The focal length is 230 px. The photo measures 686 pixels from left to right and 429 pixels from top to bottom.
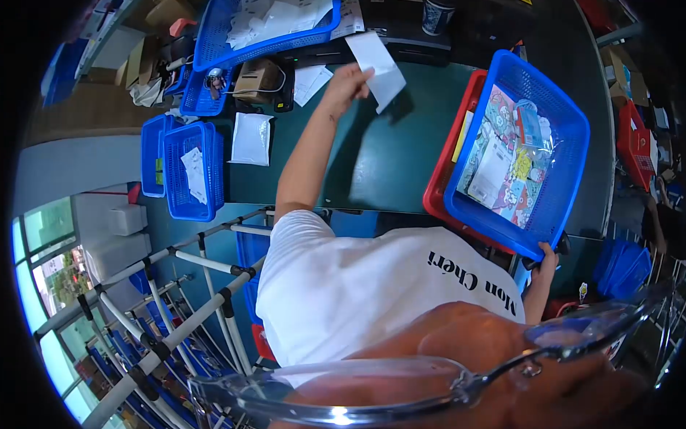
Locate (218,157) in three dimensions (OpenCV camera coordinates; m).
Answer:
(-0.462, -0.211, 0.723)

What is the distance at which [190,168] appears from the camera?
746 mm

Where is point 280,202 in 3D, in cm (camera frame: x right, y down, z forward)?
(-12.1, -2.3, 42.5)

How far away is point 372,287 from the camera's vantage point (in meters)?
0.214

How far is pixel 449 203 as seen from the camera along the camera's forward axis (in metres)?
0.415

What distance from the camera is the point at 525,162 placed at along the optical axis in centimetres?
44.7

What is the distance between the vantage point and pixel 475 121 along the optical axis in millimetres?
380

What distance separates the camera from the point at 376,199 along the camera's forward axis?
0.704 meters

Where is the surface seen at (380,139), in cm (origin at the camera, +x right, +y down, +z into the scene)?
(11.1, -23.1, 65.6)

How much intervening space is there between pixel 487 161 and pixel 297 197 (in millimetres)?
437

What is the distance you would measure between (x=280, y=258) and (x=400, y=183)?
1.723ft

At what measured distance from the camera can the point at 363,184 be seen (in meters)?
0.694

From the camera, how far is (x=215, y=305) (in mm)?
449

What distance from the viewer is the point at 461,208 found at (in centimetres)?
45.1

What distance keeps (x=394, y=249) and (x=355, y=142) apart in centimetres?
48.2

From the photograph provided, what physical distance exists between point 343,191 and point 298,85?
0.397m

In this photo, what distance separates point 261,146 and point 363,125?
338 millimetres

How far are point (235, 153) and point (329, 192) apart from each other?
1.260 ft
